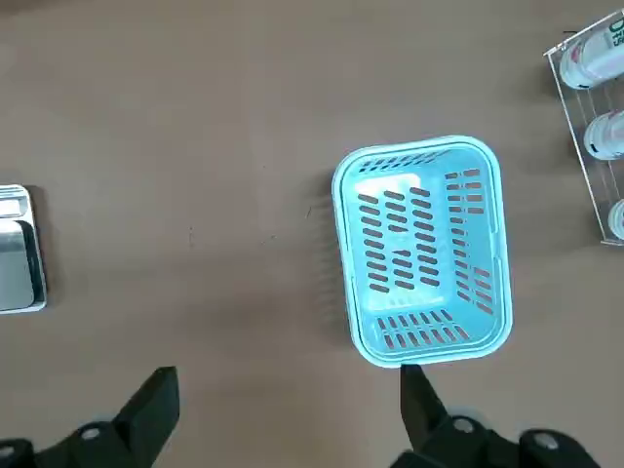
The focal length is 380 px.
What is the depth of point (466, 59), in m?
0.573
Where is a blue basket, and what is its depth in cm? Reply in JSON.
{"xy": [419, 205], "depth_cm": 58.8}
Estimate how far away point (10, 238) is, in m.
0.582
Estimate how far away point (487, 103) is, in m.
0.579
